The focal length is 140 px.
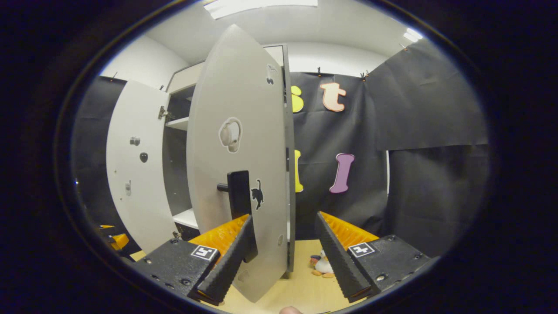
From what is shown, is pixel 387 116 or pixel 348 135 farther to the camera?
pixel 348 135

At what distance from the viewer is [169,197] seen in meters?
0.433

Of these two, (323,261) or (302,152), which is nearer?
(323,261)

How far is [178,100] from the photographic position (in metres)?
0.452

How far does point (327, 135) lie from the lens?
2.924 feet

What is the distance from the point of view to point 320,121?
89.9cm

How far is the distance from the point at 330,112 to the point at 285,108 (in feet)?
2.141

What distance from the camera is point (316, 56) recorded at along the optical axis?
3.129 ft

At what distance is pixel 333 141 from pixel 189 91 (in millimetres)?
893

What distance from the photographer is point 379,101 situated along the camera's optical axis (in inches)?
28.06

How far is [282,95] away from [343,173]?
74.1 cm

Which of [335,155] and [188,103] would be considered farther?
[335,155]

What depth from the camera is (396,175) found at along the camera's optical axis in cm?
63.3

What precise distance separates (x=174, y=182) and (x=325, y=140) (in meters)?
0.913

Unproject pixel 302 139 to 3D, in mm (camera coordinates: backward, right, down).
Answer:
(-911, 157, -148)

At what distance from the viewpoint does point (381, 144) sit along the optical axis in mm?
759

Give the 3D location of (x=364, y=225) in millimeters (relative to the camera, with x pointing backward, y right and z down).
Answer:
(-814, 665, 578)
